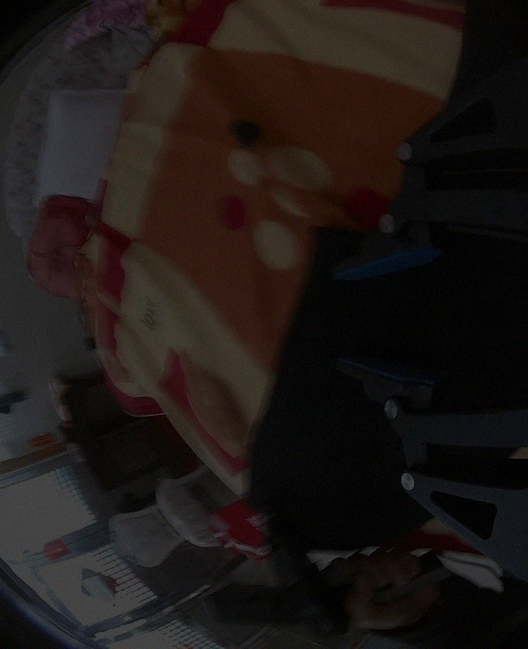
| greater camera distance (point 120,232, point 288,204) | point 120,232 |
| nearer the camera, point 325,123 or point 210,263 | point 325,123 |
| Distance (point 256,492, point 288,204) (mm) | 229 |
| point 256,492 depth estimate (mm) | 185 |
